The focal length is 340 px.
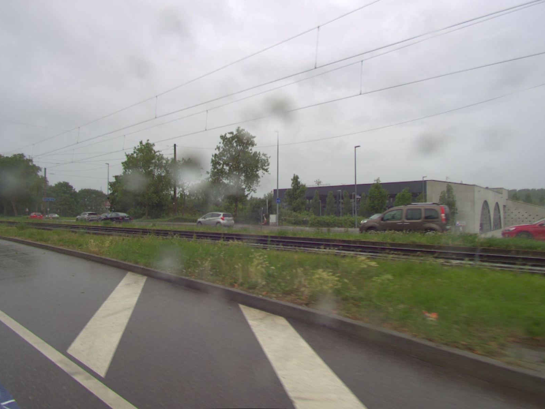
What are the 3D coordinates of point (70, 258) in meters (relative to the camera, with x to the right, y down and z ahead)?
(-6.04, 1.56, 9.76)

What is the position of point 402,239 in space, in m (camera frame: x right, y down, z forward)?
(4.97, 1.30, 13.42)

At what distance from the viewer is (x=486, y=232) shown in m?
12.0

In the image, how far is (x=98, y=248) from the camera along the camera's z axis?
10.0 metres

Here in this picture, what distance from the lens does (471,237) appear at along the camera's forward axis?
12.4 meters

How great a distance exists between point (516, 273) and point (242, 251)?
16.5ft

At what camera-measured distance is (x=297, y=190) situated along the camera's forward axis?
4811cm

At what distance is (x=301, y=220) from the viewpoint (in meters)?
40.6

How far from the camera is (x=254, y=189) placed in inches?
1558

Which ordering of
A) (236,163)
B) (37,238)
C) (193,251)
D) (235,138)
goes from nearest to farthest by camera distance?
(193,251) → (37,238) → (236,163) → (235,138)

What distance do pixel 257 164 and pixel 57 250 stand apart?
98.6ft

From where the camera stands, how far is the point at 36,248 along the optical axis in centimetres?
1253

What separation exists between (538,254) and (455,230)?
3111 millimetres

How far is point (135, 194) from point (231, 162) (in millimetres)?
21330

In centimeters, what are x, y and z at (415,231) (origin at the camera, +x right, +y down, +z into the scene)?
(668, 121, 1649)

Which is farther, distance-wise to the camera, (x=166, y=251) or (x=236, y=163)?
(x=236, y=163)

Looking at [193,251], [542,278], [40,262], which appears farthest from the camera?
[40,262]

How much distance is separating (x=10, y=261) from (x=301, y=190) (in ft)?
133

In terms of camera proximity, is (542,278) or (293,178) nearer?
(542,278)

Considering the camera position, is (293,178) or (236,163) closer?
(236,163)

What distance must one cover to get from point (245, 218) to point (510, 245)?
1226 inches

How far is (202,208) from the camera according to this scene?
206 ft

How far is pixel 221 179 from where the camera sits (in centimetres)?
4167
